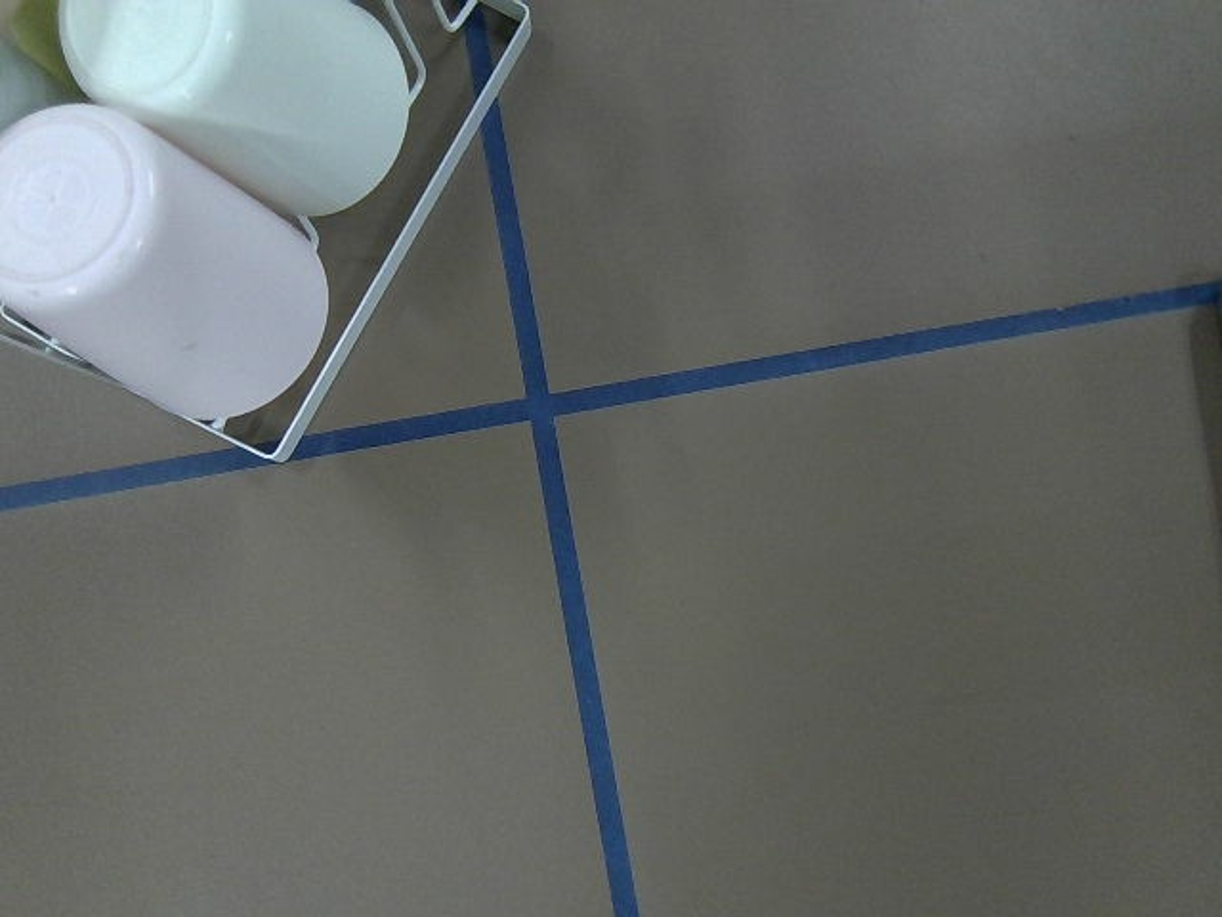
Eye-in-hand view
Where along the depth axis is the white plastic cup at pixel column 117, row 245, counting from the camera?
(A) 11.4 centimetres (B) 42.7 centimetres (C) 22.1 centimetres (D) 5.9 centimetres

C

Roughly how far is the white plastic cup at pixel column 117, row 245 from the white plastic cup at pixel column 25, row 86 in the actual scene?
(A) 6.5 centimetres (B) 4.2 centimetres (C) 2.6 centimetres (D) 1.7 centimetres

A

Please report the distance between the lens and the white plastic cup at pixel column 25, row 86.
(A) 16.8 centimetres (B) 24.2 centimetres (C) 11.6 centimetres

B

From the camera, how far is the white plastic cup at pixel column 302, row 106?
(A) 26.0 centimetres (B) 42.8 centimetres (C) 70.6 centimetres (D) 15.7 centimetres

A

